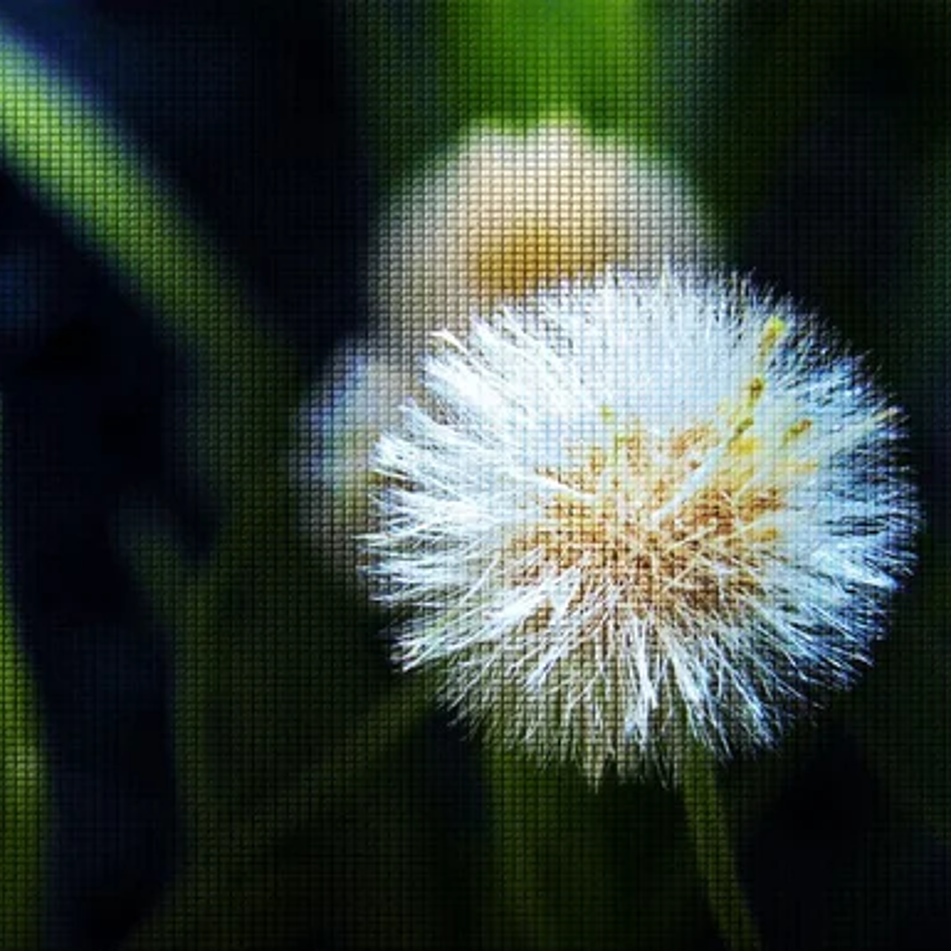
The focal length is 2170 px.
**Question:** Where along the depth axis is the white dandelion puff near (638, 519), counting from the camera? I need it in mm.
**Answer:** 119

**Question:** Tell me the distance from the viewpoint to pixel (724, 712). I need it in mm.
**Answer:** 124

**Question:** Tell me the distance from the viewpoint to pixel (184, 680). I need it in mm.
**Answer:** 128

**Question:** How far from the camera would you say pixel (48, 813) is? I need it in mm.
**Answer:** 129

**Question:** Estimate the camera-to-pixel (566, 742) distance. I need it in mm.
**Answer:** 124

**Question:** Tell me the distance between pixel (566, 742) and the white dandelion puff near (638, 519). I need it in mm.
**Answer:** 14

